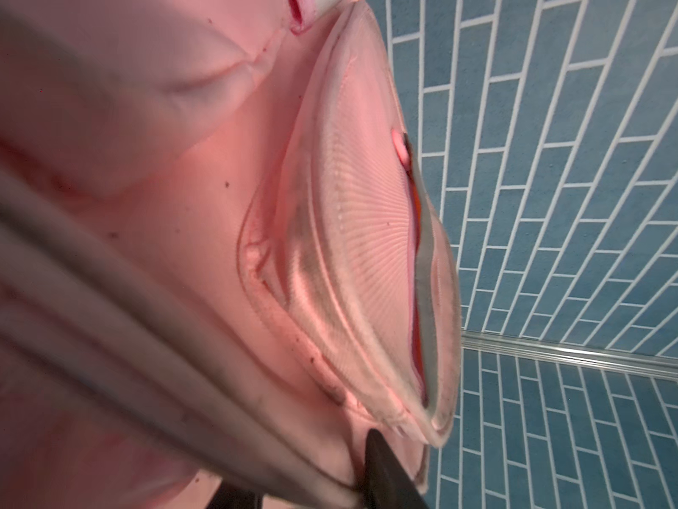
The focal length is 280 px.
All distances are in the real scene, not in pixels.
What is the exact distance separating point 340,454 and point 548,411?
0.82 m

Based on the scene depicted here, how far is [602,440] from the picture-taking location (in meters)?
0.62

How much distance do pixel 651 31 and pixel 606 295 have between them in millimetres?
427

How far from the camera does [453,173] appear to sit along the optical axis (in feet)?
1.70

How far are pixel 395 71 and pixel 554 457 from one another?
0.76m

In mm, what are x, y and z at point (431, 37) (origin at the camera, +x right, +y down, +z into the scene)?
(116, -262, 405)

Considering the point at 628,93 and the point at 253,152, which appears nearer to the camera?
the point at 253,152

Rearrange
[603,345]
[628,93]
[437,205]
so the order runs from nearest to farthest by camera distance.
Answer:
[628,93] < [437,205] < [603,345]

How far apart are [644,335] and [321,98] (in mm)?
866

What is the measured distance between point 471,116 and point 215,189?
0.48m

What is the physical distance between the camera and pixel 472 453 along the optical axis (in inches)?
24.88

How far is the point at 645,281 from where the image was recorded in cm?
56.0

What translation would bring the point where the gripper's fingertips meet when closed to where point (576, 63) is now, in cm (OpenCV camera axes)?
(29.1, -27.0, 30.1)

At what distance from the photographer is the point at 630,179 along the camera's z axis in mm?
457

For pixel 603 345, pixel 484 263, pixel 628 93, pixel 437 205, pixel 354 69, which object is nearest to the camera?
pixel 354 69

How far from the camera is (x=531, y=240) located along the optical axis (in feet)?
1.85

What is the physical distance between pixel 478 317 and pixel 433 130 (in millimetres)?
479

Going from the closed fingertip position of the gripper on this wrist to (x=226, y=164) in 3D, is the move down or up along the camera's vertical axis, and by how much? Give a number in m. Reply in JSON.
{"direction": "up", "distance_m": 0.079}

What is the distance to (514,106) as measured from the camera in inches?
17.05

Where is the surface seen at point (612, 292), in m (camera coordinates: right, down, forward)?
(0.517, 0.070, 0.593)

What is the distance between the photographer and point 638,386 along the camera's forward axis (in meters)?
0.68

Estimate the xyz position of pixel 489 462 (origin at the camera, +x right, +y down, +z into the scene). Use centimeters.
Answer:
(32.4, 42.0, 61.8)

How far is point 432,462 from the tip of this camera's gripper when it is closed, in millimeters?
695

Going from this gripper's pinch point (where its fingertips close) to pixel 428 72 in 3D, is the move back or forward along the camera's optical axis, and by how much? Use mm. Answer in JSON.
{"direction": "forward", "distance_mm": 342}

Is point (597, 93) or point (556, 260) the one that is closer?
point (597, 93)

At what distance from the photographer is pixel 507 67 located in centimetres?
40.8

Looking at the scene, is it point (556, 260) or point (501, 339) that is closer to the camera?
point (556, 260)
